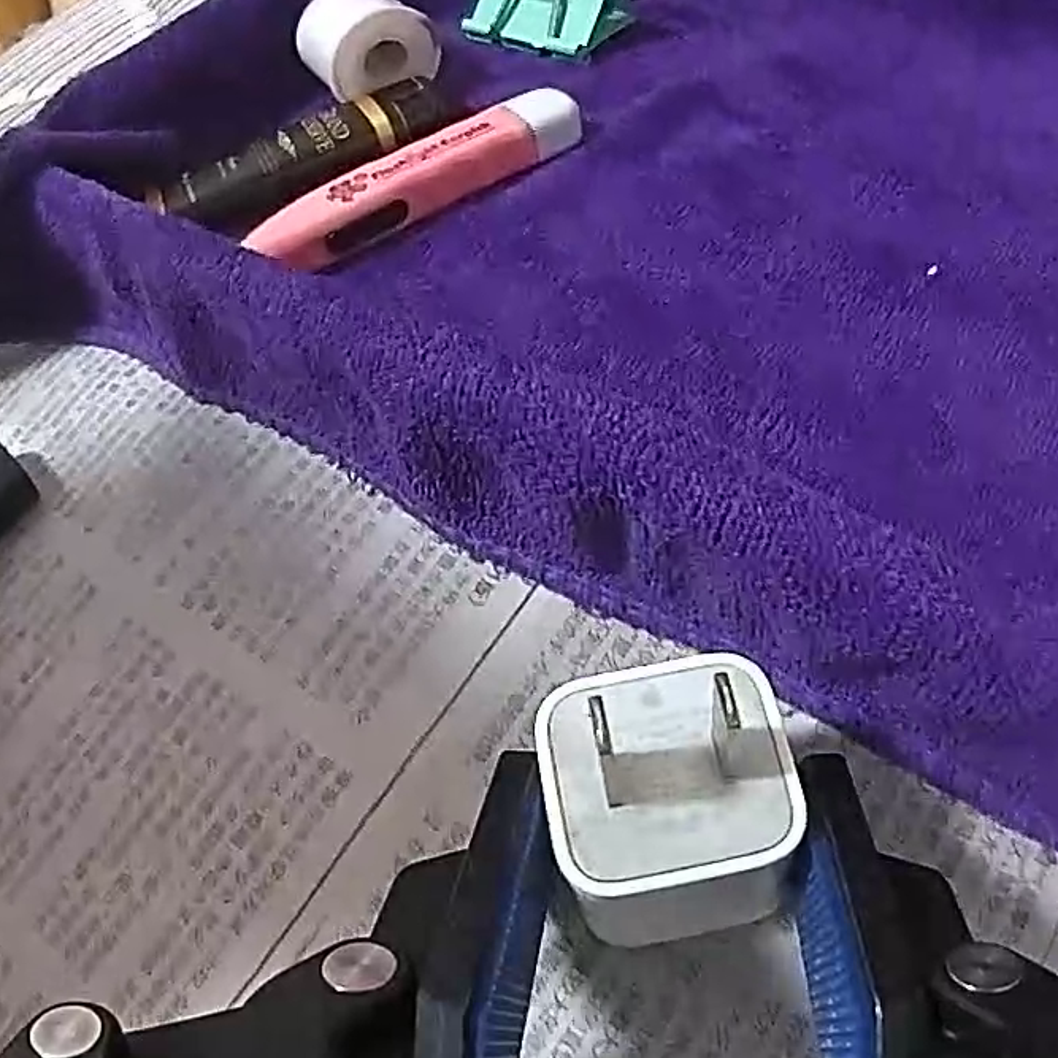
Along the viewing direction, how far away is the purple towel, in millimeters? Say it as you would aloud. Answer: One hundred sixty-two millimetres.
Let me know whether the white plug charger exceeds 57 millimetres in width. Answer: No.
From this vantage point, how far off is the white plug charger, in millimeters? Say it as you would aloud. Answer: One hundred one millimetres.
